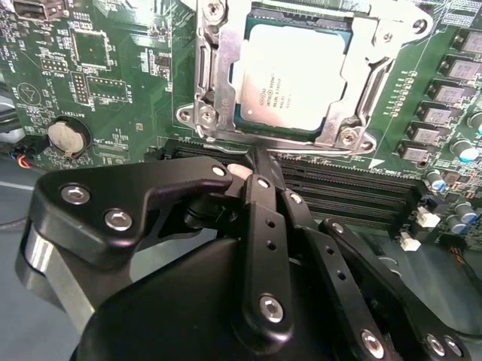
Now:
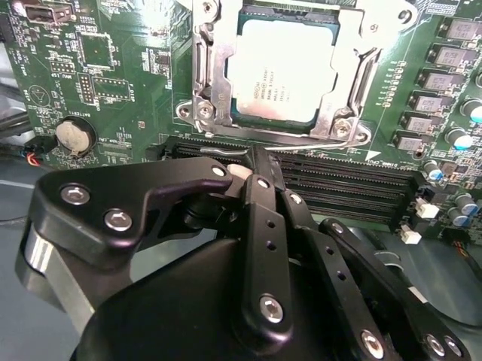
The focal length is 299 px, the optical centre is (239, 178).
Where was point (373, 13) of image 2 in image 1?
[387, 21]
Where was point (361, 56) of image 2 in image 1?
[371, 65]
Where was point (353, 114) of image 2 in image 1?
[360, 124]
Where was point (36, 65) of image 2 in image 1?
[25, 61]
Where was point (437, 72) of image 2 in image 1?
[448, 85]
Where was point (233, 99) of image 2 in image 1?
[237, 105]
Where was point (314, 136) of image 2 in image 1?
[319, 144]
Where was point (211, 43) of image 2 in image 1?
[215, 46]
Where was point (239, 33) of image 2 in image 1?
[246, 37]
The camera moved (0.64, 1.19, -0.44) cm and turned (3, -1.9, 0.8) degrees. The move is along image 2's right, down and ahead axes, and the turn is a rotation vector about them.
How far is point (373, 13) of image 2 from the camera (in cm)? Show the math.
In image 1: (387, 21)
Lens distortion: small
With the camera's turn undone = (387, 21) rotated by (-3, 1.9, -0.8) degrees = (393, 36)
Parallax in y = 36 - 13 = 23 px
Pixels from centre = 36 - 178 = -142 px
Depth = (focal length * move down - pixels from centre * move ahead) / parallax = (299 * 1.19 - (-142) * (-0.44)) / 23 = (355.81 - 62.48) / 23 = 293.33 / 23 = 12.8 cm
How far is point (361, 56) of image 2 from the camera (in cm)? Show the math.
In image 1: (371, 65)
Lens distortion: small
With the camera's turn undone = (371, 65) rotated by (-3, 1.9, -0.8) degrees = (379, 79)
Parallax in y = 79 - 56 = 23 px
Pixels from centre = 79 - 178 = -99 px
Depth = (focal length * move down - pixels from centre * move ahead) / parallax = (299 * 1.19 - (-99) * (-0.44)) / 23 = (355.81 - 43.56) / 23 = 312.25 / 23 = 13.6 cm
